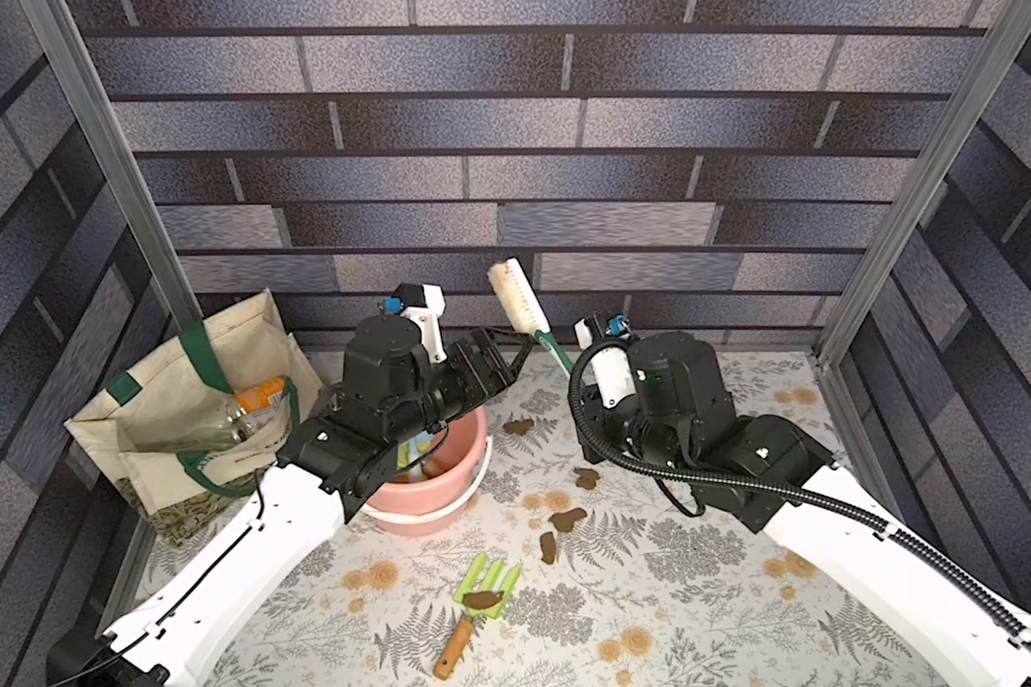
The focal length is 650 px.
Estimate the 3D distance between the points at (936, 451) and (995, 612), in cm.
65.2
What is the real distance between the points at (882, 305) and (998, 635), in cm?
85.0
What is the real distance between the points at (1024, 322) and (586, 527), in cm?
62.2
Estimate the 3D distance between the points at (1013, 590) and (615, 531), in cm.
50.4
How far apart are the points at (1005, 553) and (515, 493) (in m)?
0.660
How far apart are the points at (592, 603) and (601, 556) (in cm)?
7.6
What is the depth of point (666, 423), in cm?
54.5
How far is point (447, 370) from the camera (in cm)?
65.5
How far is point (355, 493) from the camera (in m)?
0.552
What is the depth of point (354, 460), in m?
0.539
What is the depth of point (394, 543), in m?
0.988
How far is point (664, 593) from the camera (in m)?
0.933
